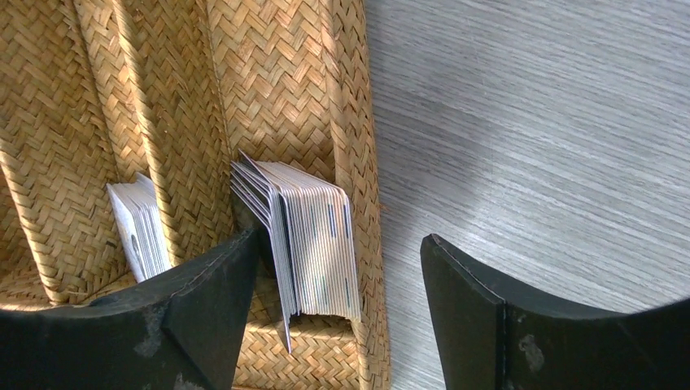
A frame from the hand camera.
Operator: How distant is the woven divided tray seen at x=150, y=85 from the gripper fingertips? In cm, please. Number only.
Robot: 10.3
